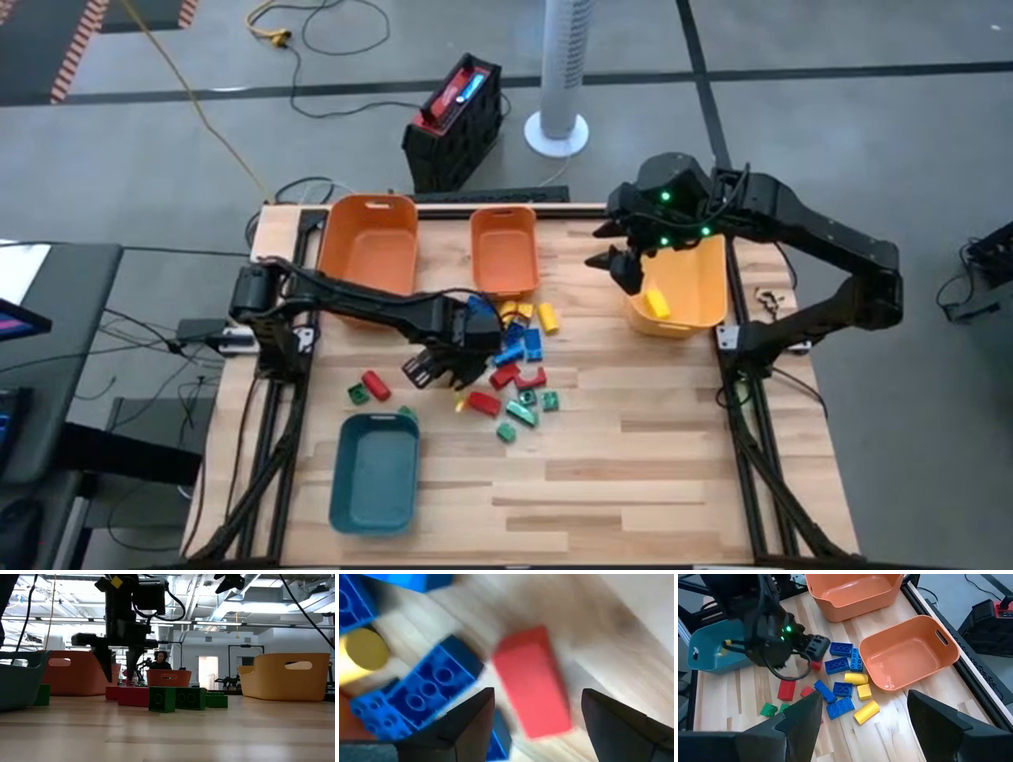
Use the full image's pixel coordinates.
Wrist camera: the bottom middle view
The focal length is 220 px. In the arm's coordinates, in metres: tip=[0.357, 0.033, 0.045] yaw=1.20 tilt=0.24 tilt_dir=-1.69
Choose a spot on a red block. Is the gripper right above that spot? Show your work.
Red block: pixel (533, 682)
Going straight down, the gripper lands at: (543, 687)
Error right in the picture ≈ -0.004 m
Error up in the picture ≈ 0.003 m
Picture right, in the arm's axes = (cos(yaw), sin(yaw)) = (cos(1.20), sin(1.20)) = (0.362, 0.932)
Picture up, in the arm's axes = (-sin(yaw), cos(yaw)) = (-0.932, 0.362)
Move = error right * picture right + error up * picture up = -0.004 * (0.362, 0.932) + 0.003 * (-0.932, 0.362) = (-0.004, -0.003) m
Target = tip + move = (0.357, 0.033) + (-0.004, -0.003) = (0.353, 0.030) m
Distance to move = sqrt((-0.004)^2 + (-0.003)^2) = 0.005 m
Lined up (within 0.02 m)? 0.005 < 0.02, so yes
